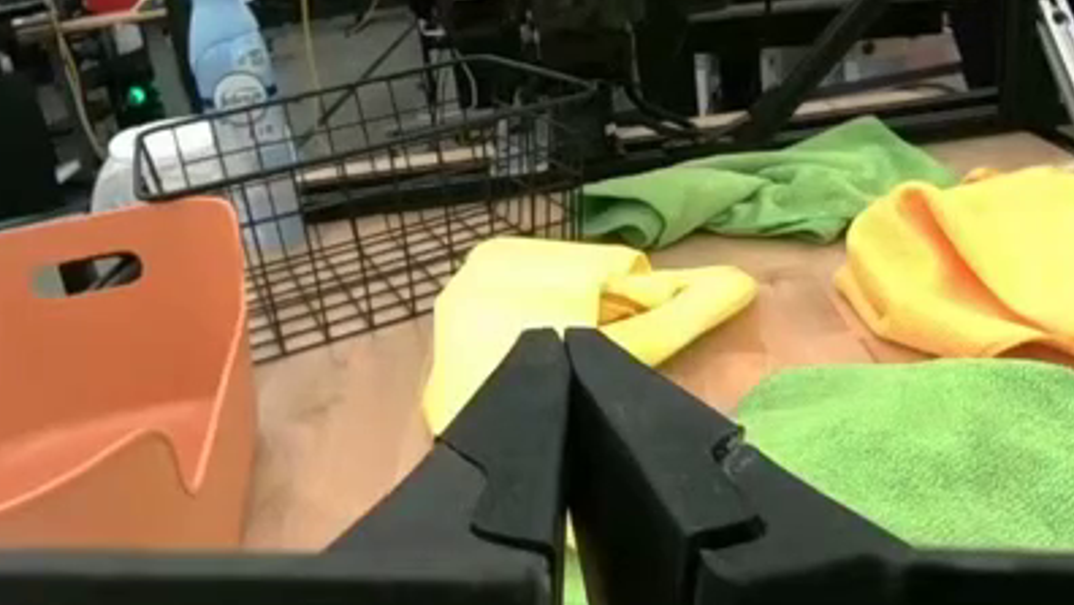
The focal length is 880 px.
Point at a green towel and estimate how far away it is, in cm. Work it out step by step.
Location: (758, 193)
Edge pixels: (613, 236), (932, 158)
Apparent size = √((932 − 613)² + (236 − 158)²) = 328 px
True size ≈ 24.7 cm
Distance = focal length × true size / apparent size = 880 × 24.7 / 328 = 66.3 cm
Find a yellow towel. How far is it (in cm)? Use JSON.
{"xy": [1010, 261], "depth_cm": 46.3}
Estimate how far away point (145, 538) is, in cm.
26.2
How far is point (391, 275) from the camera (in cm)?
65.3
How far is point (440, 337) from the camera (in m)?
0.473
